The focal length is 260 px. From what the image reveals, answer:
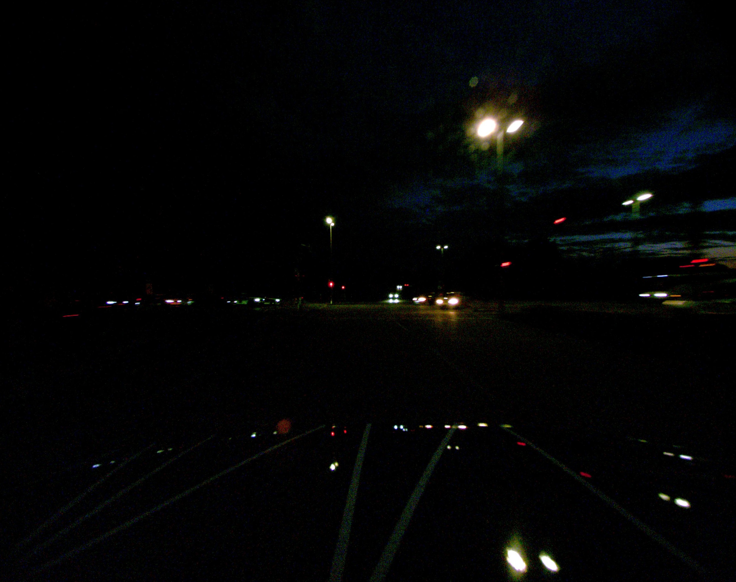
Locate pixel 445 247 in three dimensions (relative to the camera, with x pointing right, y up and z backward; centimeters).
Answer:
(1479, 898, -5057)

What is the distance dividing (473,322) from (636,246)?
29.1 metres

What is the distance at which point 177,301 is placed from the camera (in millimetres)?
27000

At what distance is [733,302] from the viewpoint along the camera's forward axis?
8.50 m

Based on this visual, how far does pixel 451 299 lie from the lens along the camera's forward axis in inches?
884

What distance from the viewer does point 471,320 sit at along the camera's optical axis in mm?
13652

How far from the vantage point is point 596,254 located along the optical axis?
33.3 metres

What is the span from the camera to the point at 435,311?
2026 centimetres

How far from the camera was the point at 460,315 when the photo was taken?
54.5ft

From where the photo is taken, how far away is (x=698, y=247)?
1648 cm

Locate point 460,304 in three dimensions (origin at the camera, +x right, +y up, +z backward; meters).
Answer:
(7.89, -0.91, -22.26)

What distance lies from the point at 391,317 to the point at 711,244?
2048 centimetres

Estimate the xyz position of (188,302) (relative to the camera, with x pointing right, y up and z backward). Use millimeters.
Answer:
(-20918, -1008, -29853)

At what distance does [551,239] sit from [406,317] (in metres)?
51.4

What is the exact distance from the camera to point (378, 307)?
27.4 metres
